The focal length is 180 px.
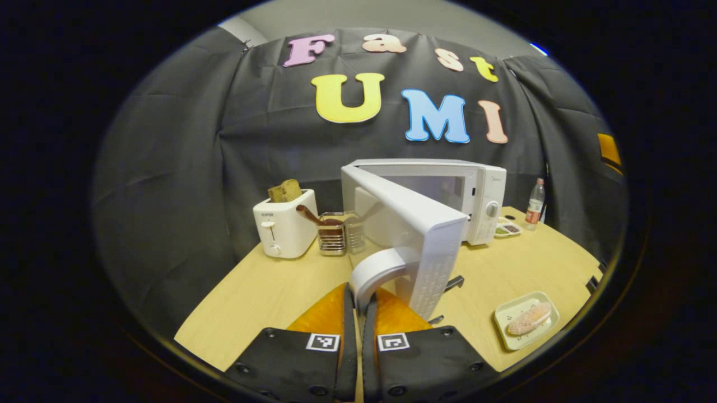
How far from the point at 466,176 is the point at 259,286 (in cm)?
60.8

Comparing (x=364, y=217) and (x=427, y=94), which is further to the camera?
(x=427, y=94)

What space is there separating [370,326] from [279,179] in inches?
31.57

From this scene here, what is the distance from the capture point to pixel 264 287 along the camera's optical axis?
0.339 m

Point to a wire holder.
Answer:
[333,238]

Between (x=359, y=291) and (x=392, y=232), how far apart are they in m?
0.055

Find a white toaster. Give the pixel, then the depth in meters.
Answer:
[283,226], 0.431 meters

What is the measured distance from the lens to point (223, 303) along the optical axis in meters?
0.254

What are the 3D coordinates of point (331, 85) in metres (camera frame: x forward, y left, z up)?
(0.660, 0.127, 0.643)

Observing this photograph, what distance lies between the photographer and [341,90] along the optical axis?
679 millimetres

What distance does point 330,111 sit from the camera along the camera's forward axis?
27.55 inches

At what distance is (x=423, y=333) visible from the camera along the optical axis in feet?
0.207

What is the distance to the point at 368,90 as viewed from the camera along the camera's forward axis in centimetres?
68.6

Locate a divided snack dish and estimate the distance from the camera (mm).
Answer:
[507, 229], 516 mm

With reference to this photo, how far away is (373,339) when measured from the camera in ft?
0.219

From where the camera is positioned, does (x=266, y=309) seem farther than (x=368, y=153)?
No

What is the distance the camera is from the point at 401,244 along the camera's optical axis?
118 millimetres

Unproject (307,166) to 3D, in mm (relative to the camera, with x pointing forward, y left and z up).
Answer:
(760, 227, 200)

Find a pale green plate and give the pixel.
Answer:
(507, 330)

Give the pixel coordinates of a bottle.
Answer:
[535, 201]

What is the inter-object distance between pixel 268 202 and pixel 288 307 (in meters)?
0.338

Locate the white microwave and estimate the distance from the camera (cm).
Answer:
[476, 190], 41.7 cm
